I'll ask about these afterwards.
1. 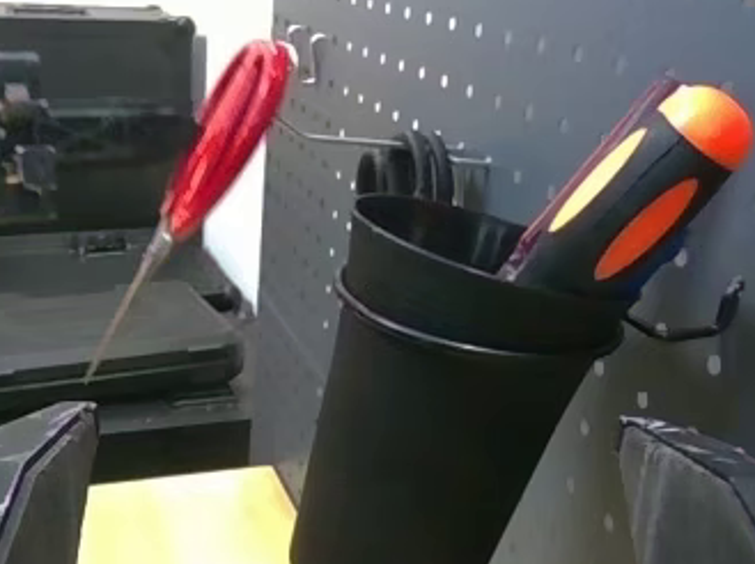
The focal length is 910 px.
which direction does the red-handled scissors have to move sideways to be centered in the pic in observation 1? Right.
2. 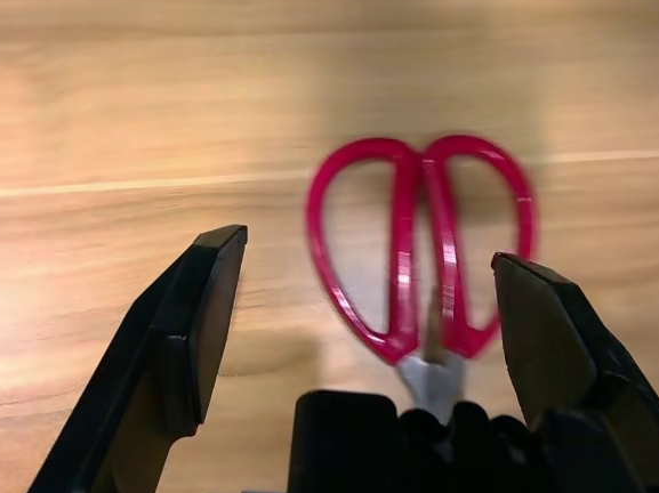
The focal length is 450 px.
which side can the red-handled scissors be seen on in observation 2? Right.
